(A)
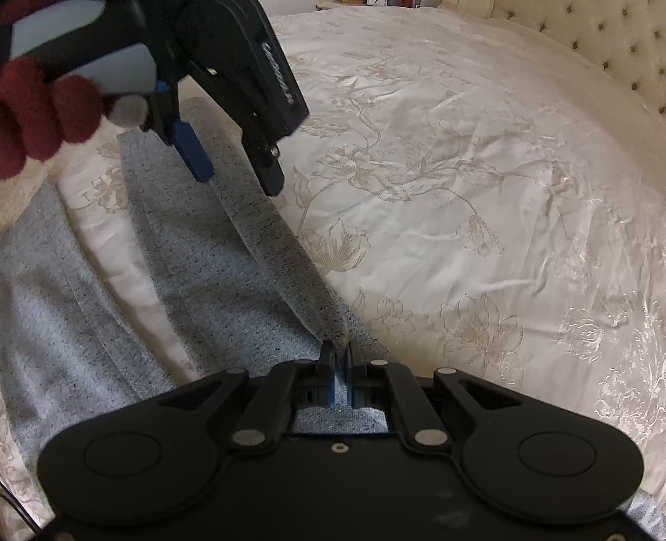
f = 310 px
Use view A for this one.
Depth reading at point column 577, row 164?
about 33.4 centimetres
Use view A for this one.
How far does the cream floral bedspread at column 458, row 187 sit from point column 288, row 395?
about 25.5 centimetres
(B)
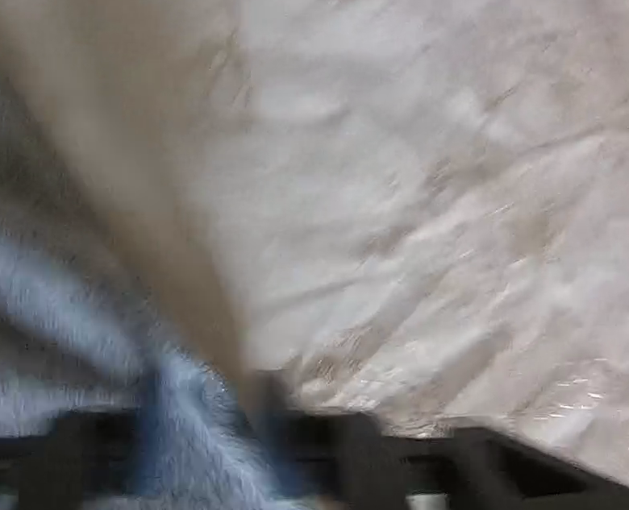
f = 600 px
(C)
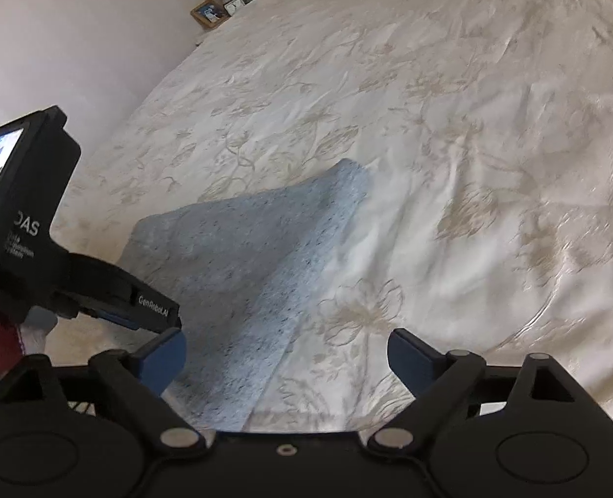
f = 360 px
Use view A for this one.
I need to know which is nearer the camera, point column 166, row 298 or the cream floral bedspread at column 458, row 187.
point column 166, row 298
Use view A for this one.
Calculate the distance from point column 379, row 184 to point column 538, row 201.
about 17.6 centimetres
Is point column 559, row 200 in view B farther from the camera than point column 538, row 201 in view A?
nope
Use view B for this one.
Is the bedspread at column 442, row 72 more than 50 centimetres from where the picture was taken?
nope
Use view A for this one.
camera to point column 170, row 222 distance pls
about 19.7 centimetres
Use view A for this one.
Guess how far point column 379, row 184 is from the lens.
about 26.0 centimetres
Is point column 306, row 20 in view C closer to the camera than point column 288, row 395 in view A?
nope
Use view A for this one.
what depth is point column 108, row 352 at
about 15.3 centimetres
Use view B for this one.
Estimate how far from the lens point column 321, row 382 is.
about 15.5 centimetres
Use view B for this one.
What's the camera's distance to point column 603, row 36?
about 27.9 centimetres
